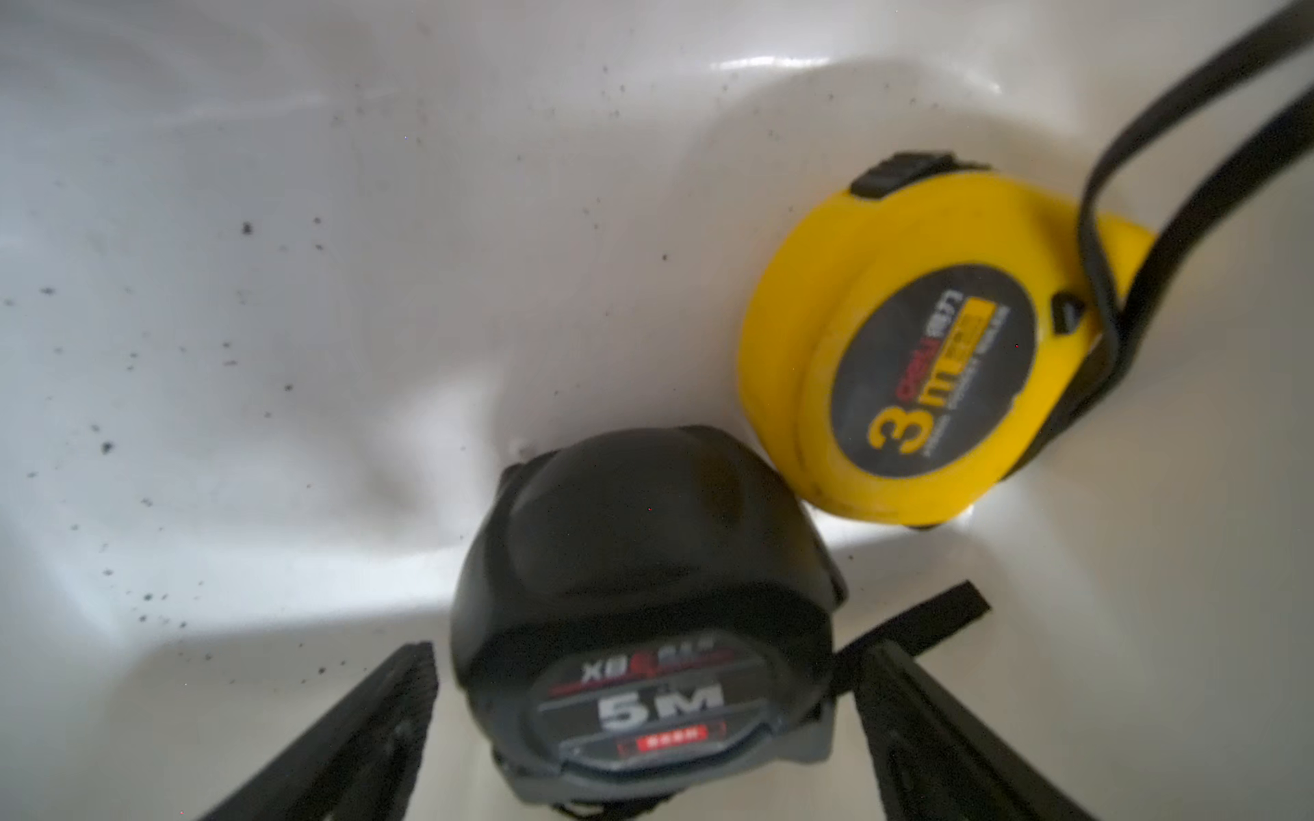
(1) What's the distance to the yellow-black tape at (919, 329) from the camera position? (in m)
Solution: I'd say 0.069 metres.
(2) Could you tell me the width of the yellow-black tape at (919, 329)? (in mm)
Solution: Roughly 54 millimetres.
